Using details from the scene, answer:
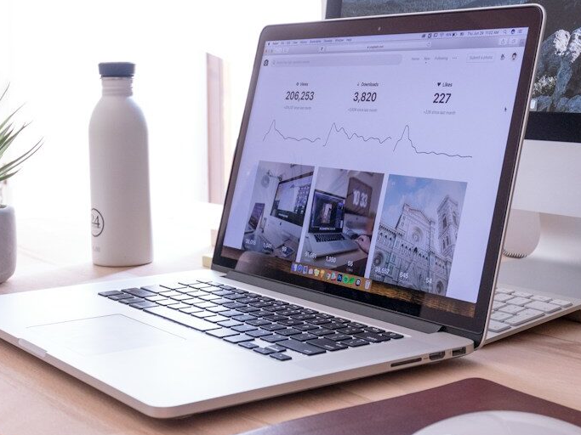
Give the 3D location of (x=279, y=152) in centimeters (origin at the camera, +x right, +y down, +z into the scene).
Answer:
(-1, -7, 96)

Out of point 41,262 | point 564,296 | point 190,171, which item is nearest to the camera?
point 564,296

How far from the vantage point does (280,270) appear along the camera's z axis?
92 centimetres

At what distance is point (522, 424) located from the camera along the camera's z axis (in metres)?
0.50

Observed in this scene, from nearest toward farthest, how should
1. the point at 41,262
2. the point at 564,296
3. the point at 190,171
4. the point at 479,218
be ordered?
the point at 479,218
the point at 564,296
the point at 41,262
the point at 190,171

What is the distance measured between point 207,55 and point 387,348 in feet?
7.22

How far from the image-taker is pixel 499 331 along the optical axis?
0.78 m

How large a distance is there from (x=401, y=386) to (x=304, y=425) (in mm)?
121

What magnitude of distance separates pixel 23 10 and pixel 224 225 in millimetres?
2129

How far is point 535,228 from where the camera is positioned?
130 centimetres

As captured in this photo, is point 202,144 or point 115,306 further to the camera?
point 202,144

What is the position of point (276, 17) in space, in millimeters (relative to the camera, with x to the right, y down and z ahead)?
(-26, -387, 1832)

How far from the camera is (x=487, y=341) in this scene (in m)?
0.77

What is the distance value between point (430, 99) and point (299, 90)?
7.2 inches

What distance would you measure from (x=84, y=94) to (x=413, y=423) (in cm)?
255

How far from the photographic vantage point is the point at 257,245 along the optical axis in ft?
3.13

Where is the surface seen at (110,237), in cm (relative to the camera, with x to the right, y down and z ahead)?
(-21, 2, 112)

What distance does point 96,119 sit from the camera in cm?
109

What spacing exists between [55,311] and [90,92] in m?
2.23

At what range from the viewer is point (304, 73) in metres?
0.97

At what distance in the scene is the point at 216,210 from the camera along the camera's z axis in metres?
1.68

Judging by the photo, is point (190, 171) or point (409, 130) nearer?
point (409, 130)

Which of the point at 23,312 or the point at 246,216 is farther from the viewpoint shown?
the point at 246,216
